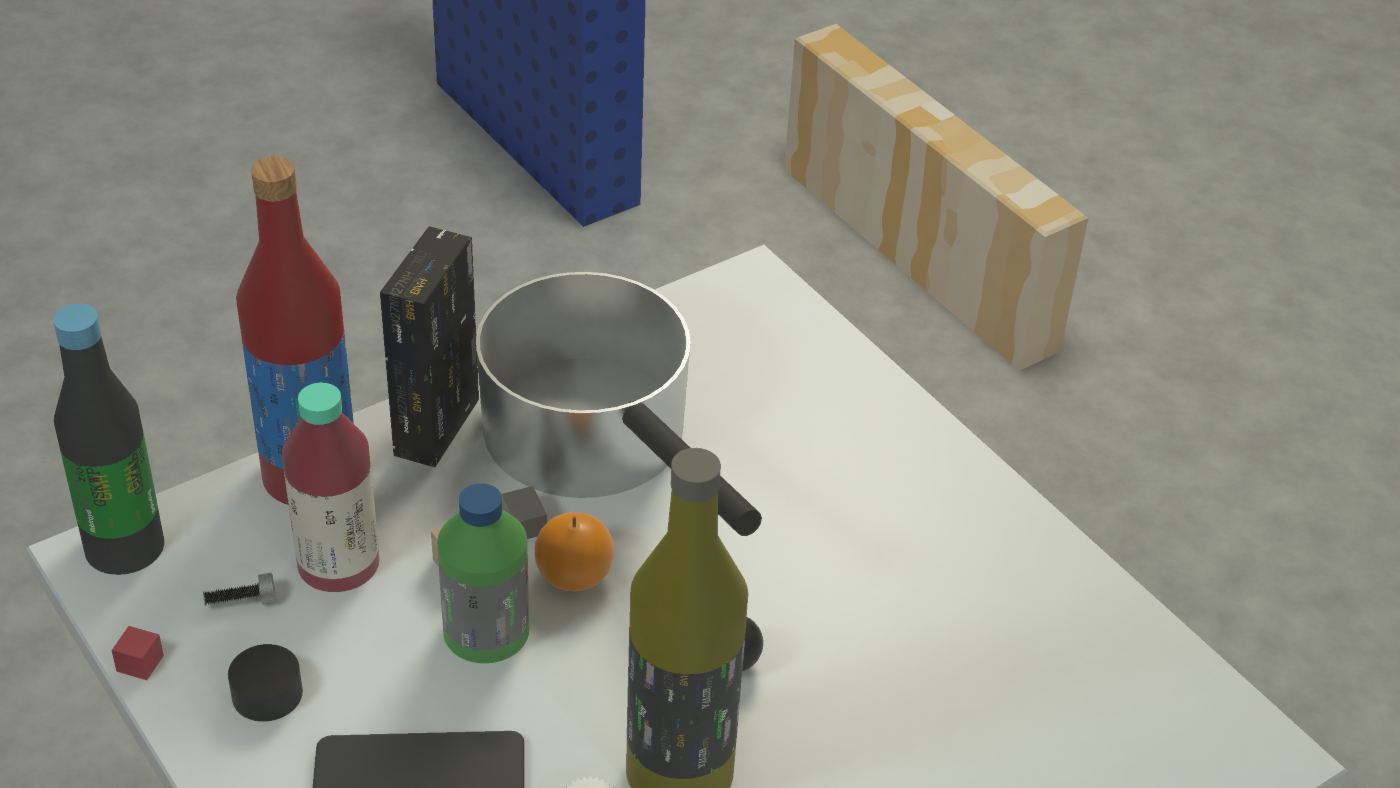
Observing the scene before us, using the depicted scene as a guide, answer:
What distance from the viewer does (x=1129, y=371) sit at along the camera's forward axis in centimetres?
289.8

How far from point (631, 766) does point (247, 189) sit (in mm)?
1889

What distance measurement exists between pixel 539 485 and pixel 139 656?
340 mm

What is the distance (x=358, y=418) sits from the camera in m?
1.713

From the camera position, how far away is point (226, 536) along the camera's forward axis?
5.284 feet

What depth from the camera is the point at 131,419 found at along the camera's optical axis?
1.498 metres

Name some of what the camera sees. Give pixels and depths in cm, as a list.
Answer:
- bolt (244, 592): 155.0 cm
- box (430, 345): 159.2 cm

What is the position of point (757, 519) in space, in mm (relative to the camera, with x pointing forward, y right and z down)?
(1487, 41, 90)

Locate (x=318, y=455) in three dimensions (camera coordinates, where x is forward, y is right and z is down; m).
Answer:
(1.487, -0.272, 0.044)

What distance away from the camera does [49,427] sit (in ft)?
8.963

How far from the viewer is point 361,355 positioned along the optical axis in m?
2.860

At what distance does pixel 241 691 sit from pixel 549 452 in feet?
1.007

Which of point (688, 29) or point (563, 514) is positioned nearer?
point (563, 514)

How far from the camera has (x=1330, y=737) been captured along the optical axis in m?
2.436

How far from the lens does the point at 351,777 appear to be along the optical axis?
1.438 m

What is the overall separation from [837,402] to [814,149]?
1414mm

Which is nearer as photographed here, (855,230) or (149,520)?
(149,520)
